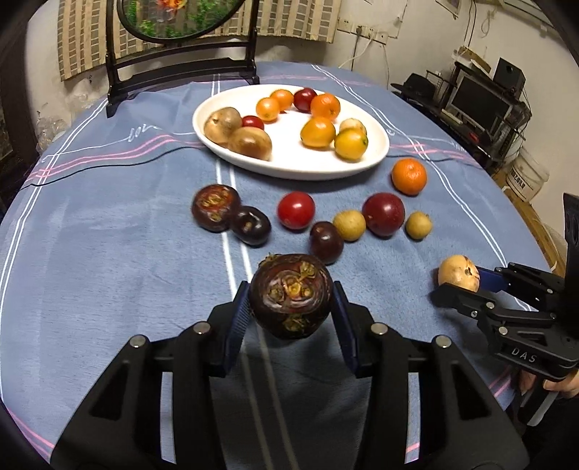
How far would I have to move to get from the cherry tomato seen at (296, 209) to the white oval plate seen at (289, 166) in a straight line?
Options: 7 centimeters | 2 centimeters | 4 centimeters | 1 centimeter
4 centimeters
The cherry tomato — how wide is it in reality?
3 centimeters
